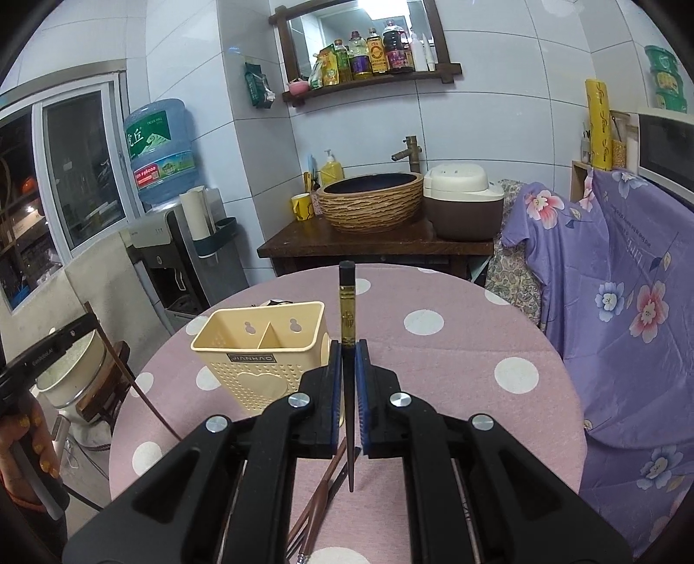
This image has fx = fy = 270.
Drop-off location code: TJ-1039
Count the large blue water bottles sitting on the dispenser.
One water bottle
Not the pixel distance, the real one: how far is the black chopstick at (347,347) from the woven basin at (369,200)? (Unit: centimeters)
about 70 cm
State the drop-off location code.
The drop-off location code is TJ-1039.
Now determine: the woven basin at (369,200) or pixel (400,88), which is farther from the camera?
pixel (400,88)
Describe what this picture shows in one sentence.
A black gripper holds a chopstick over a round table with a pink polka-dot cloth, where more chopsticks lie near a cream plastic holder, in a tiled room with a woven basin and a water dispenser.
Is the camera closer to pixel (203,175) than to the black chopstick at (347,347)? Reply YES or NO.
NO
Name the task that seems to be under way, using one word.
Tidying
